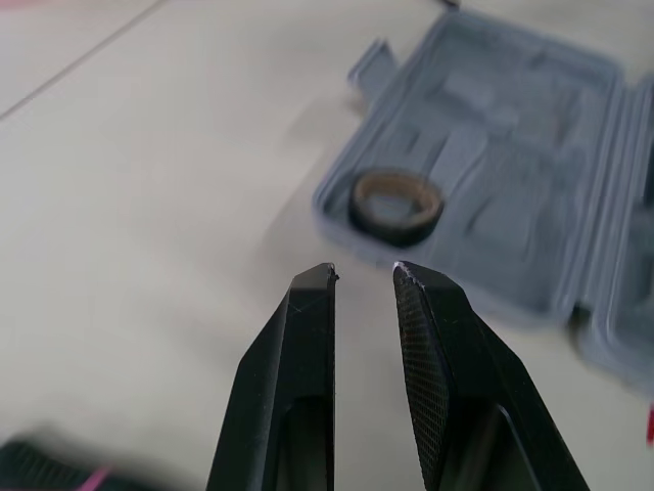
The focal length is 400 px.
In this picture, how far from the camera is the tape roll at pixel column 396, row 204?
19.8 cm or so.

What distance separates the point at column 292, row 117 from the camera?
Approximately 23.7 cm.

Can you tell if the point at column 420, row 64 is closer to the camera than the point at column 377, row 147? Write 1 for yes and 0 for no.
0

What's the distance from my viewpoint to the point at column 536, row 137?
Roughly 23.1 cm from the viewpoint.

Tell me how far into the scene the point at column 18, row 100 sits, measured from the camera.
That's 23.7 cm.

